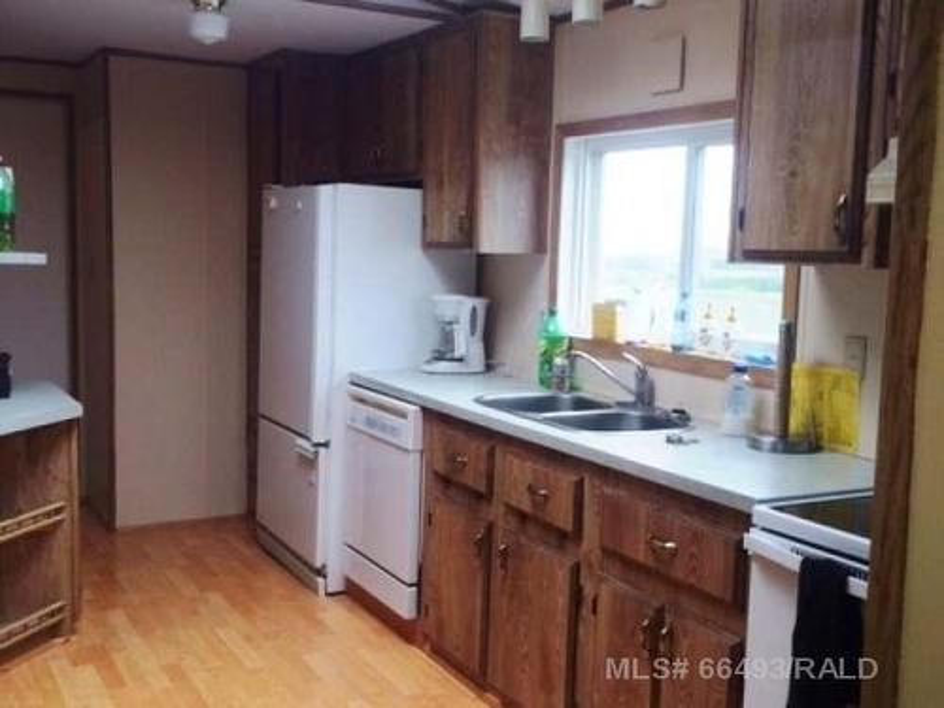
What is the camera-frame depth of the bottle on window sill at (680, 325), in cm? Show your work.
Edge pixels: (682, 291), (682, 352)
Actual size parallel to the image plane ≈ 19.5 cm
Size in pixels = 352 - 291 = 61 px
Focal length ≈ 1040 px
Depth = focal length · actual size / size in pixels = 1040 · 19.5 / 61 = 332.5 cm
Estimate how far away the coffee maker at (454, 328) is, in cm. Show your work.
Edge pixels: (454, 294), (454, 373)
Actual size parallel to the image plane ≈ 30.2 cm
Size in pixels = 373 - 294 = 79 px
Depth = focal length · actual size / size in pixels = 1040 · 30.2 / 79 = 397.6 cm
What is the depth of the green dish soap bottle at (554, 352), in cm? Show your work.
Edge pixels: (555, 308), (548, 389)
Actual size parallel to the image plane ≈ 29.0 cm
Size in pixels = √((555 - 548)² + (389 - 308)²) = 81 px
Depth = focal length · actual size / size in pixels = 1040 · 29.0 / 81 = 372.3 cm
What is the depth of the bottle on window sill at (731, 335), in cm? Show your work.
Edge pixels: (734, 306), (727, 358)
Actual size parallel to the image plane ≈ 16.2 cm
Size in pixels = √((734 - 727)² + (358 - 306)²) = 52 px
Depth = focal length · actual size / size in pixels = 1040 · 16.2 / 52 = 324.0 cm
